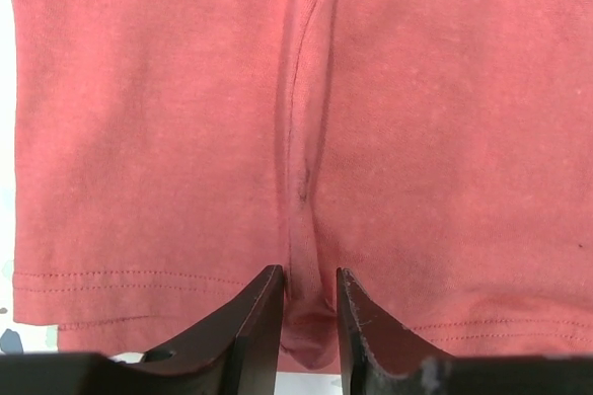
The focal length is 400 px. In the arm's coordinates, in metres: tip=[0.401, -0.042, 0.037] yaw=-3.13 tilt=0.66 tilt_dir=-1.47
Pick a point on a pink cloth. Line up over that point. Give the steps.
Pink cloth: at (456, 114)
Where the gripper would land: (311, 267)
Gap right in the picture ≈ 0.058 m
Gap up in the picture ≈ 0.059 m
Picture right, in the arm's axes = (cos(yaw), sin(yaw)) = (cos(-3.13), sin(-3.13)) = (-1.000, -0.012)
Picture up, in the arm's axes = (-sin(yaw), cos(yaw)) = (0.012, -1.000)
Move = gap right × picture right + gap up × picture up = 0.058 × (-1.000, -0.012) + 0.059 × (0.012, -1.000) = (-0.057, -0.060) m
Target = tip + move = (0.401, -0.042) + (-0.057, -0.060) = (0.344, -0.102) m
Length of the move = √((-0.057)² + (-0.060)²) = 0.083 m
Lined up to begin with (within 0.02 m)? 0.083 ≥ 0.02, so no
